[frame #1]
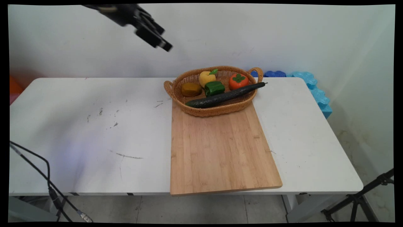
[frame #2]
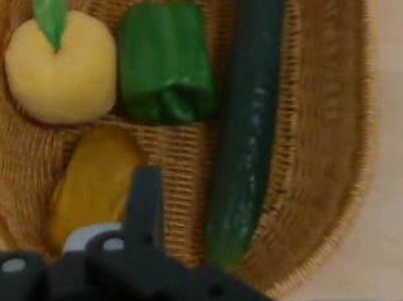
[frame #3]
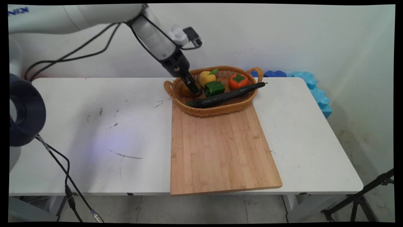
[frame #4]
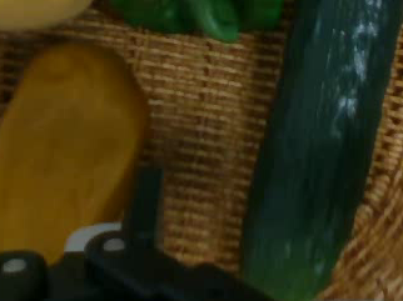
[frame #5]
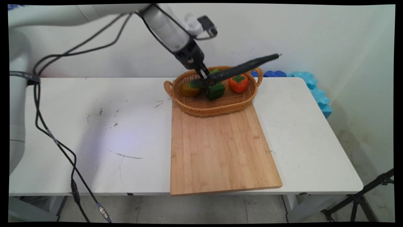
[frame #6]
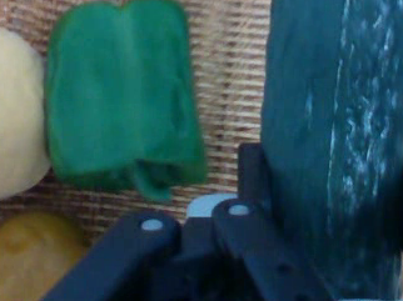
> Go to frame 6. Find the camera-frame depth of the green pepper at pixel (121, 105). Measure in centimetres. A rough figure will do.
It's about 30 cm away.
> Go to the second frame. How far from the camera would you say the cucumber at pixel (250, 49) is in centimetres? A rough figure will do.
51 cm.
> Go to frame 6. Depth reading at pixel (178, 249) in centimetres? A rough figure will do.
Its depth is about 14 cm.
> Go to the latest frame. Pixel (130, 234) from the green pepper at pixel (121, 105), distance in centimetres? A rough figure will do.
My estimate is 17 cm.
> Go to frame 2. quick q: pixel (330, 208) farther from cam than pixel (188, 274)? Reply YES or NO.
YES.
